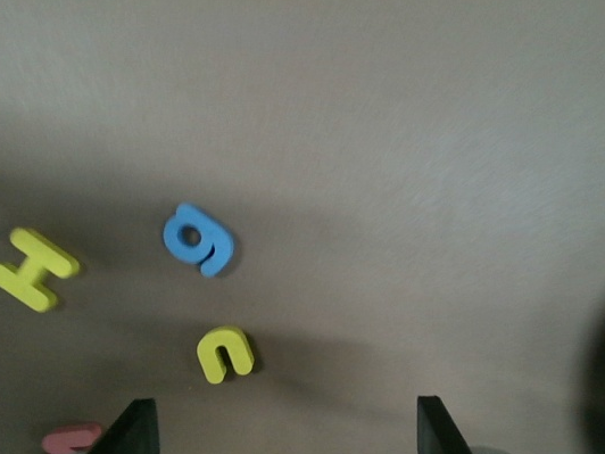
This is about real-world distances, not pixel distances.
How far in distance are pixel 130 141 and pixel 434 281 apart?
0.159m

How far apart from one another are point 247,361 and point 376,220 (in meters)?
0.091

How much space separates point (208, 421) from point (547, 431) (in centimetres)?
16.9

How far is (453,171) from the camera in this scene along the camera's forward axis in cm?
20.6

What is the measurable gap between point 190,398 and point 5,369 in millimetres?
93

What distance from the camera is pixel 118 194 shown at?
0.695ft

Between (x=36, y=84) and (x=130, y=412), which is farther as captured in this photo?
(x=36, y=84)

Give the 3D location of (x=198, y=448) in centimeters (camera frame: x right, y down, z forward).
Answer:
(-5.2, 11.1, 21.7)

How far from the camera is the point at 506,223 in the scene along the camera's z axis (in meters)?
0.207

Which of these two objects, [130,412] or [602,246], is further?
[602,246]

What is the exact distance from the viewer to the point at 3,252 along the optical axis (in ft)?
0.705

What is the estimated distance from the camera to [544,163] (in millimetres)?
205

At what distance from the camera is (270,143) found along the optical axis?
0.208 metres

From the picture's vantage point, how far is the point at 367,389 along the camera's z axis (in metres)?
0.213

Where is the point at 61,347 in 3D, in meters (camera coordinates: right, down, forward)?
(-0.118, 0.059, 0.216)

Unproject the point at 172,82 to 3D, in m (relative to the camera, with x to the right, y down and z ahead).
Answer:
(-0.060, -0.067, 0.208)

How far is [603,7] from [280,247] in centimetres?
18.6

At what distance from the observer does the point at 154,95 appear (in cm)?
20.9

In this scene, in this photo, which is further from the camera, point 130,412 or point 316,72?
point 316,72

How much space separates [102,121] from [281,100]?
0.276ft

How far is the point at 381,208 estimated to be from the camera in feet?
0.684
